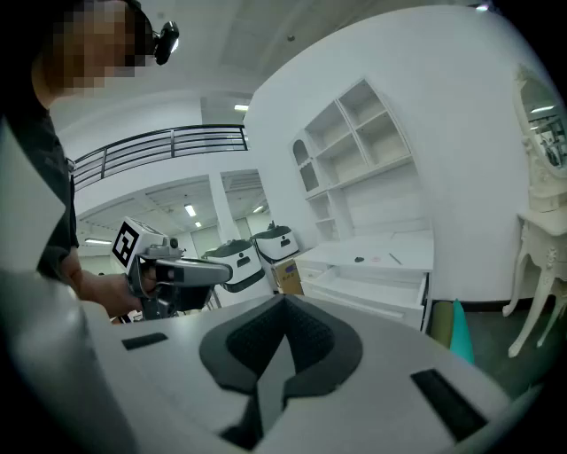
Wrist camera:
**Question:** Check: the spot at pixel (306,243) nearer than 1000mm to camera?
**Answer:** No.

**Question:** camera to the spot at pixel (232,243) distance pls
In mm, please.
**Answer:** 1380mm or so.

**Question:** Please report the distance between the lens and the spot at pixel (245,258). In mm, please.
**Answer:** Roughly 1410mm from the viewpoint.

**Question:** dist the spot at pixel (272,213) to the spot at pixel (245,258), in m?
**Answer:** My estimate is 1.365m.

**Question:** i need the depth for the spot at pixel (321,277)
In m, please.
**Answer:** 0.796m from the camera.

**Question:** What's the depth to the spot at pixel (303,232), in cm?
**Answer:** Approximately 196.4cm.

